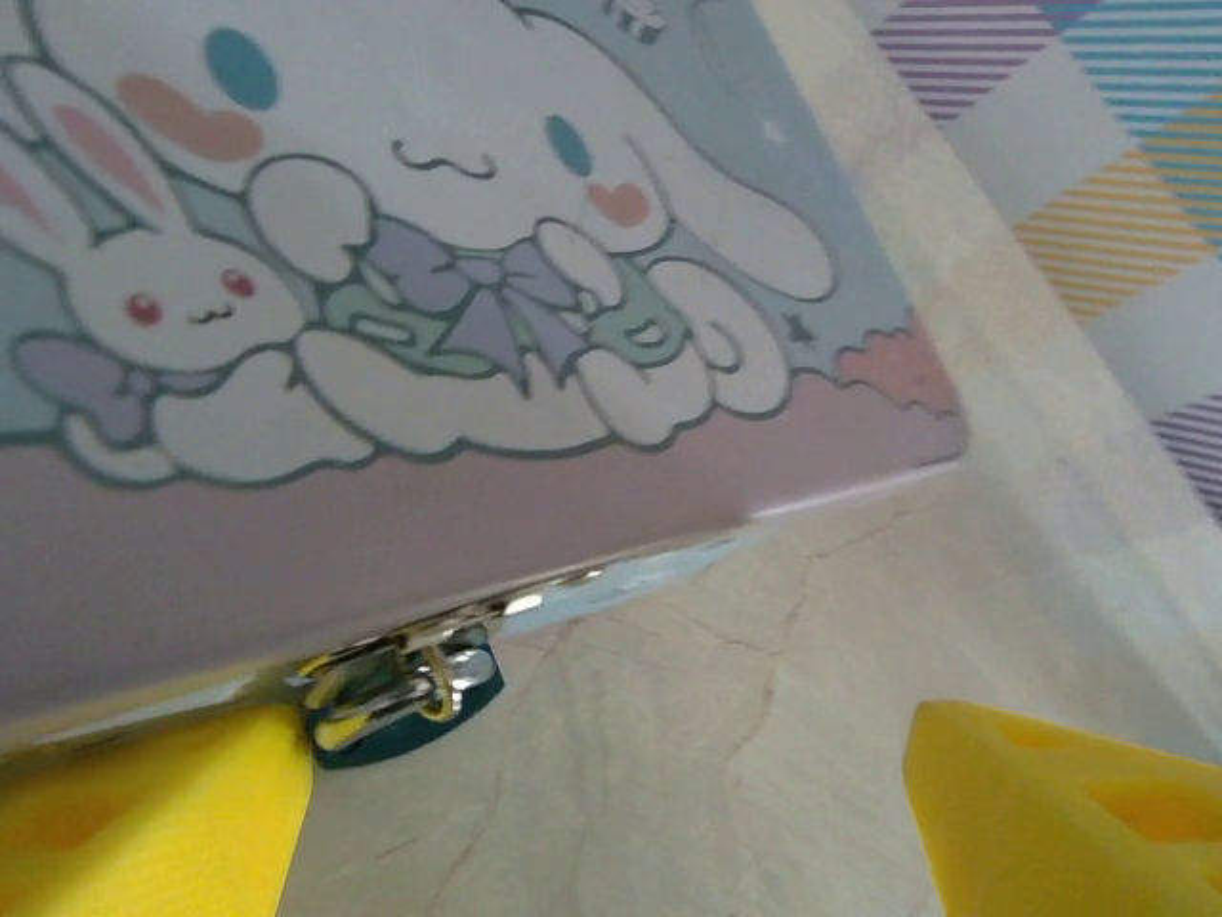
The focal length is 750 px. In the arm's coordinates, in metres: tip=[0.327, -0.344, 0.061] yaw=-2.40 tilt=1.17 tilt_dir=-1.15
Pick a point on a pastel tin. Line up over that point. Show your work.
Pastel tin: pixel (480, 287)
Spot straight below the gripper: (454, 797)
Gap right in the image ~ -0.039 m (as if seen from straight overhead; perspective puts the point's pixel right of the landing spot)
Gap up in the image ~ 0.027 m
Image right, in the arm's axes = (cos(yaw), sin(yaw)) = (cos(-2.40), sin(-2.40)) = (-0.737, -0.675)
Image up, in the arm's axes = (-sin(yaw), cos(yaw)) = (0.675, -0.737)
Move = gap right * image right + gap up * image up = -0.039 * (-0.737, -0.675) + 0.027 * (0.675, -0.737) = (0.047, 0.006) m
New position = tip + move = (0.327, -0.344) + (0.047, 0.006) = (0.374, -0.338) m
Distance to move = sqrt(0.047**2 + 0.006**2) = 0.047 m
Lined up already (within 0.02 m)? 0.047 >= 0.02, so no
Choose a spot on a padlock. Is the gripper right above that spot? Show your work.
Padlock: pixel (394, 700)
Spot straight below the gripper: (454, 797)
Gap right in the image ~ -0.026 m
Gap up in the image ~ 0.002 m
Image right, in the arm's axes = (cos(yaw), sin(yaw)) = (cos(-2.40), sin(-2.40)) = (-0.737, -0.675)
Image up, in the arm's axes = (-sin(yaw), cos(yaw)) = (0.675, -0.737)
Move = gap right * image right + gap up * image up = -0.026 * (-0.737, -0.675) + 0.002 * (0.675, -0.737) = (0.021, 0.016) m
New position = tip + move = (0.327, -0.344) + (0.021, 0.016) = (0.348, -0.328) m
Distance to move = sqrt(0.021**2 + 0.016**2) = 0.026 m
Lined up (within 0.02 m)? 0.026 >= 0.02, so no
